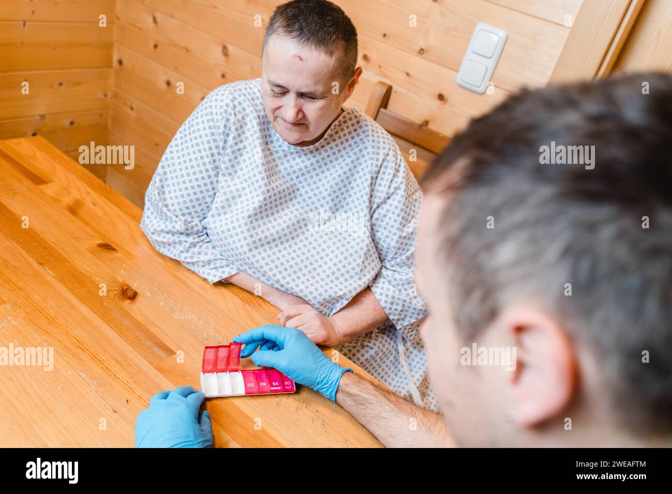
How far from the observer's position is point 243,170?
1285 millimetres

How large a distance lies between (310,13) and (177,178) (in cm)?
51

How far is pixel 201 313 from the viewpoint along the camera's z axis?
1.12m

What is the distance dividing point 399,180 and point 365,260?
0.23 m

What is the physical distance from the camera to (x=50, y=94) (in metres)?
2.34

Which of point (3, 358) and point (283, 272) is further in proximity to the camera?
point (283, 272)

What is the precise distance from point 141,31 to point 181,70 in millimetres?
303

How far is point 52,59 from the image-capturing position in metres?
2.27

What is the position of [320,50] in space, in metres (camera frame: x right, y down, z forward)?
(-0.04, -0.45, 1.16)

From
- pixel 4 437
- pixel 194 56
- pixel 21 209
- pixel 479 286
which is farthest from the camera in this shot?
pixel 194 56

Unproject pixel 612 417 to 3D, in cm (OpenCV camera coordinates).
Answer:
(23, 14, 43)

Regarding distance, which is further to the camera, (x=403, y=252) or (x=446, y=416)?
(x=403, y=252)

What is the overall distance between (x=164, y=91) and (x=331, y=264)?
5.39ft

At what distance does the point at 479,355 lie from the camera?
1.51 feet

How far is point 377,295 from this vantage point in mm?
1338

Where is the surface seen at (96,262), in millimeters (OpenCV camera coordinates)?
(-549, 36, 1163)

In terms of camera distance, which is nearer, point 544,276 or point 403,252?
point 544,276

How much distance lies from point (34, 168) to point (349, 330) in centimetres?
101

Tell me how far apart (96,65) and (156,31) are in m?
0.38

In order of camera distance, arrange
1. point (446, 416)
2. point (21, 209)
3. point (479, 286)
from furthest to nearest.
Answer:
point (21, 209), point (446, 416), point (479, 286)

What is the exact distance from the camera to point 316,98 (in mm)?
1213

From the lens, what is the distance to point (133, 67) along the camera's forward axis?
2.54m

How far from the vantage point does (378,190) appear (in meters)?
1.35
